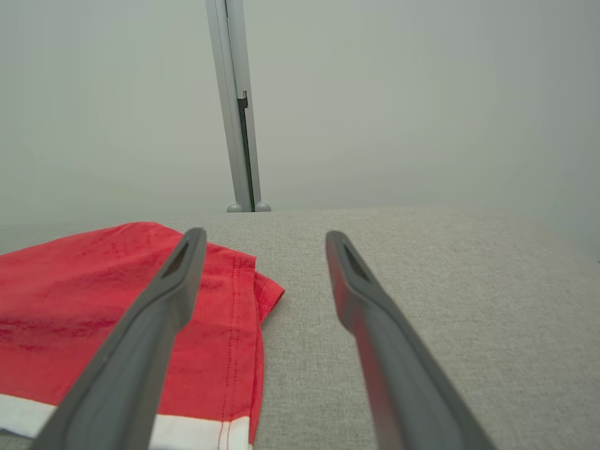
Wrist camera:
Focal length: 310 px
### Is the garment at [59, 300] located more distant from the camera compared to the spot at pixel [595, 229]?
No

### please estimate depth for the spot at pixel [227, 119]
64.2 cm

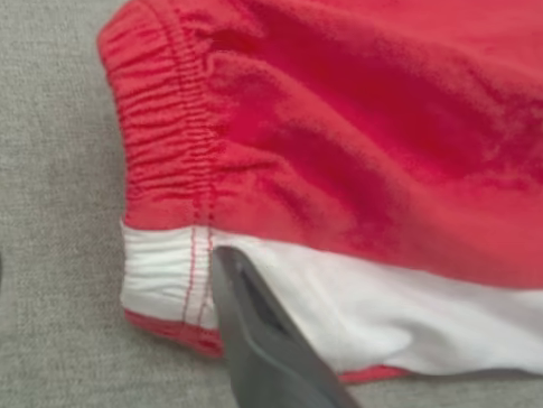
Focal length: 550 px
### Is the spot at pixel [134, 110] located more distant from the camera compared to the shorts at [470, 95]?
No

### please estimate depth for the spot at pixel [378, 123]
15.0 cm

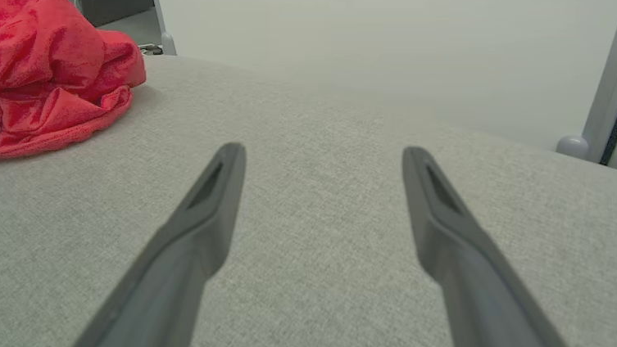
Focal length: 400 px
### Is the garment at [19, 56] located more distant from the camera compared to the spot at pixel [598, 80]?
No

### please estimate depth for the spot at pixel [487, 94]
59.7 cm

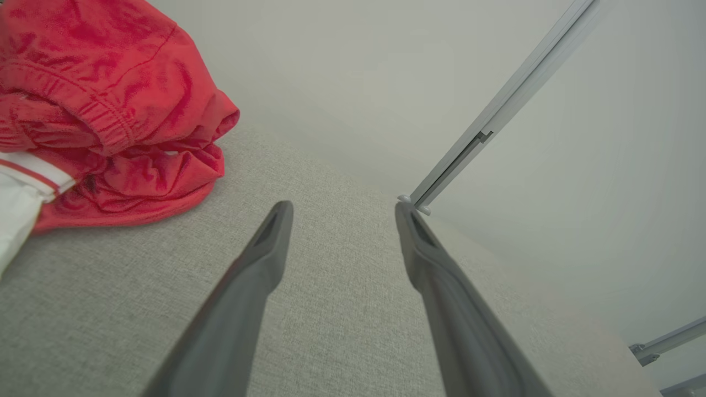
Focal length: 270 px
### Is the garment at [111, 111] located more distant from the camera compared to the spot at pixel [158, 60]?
No

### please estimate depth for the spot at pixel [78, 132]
15.2 cm

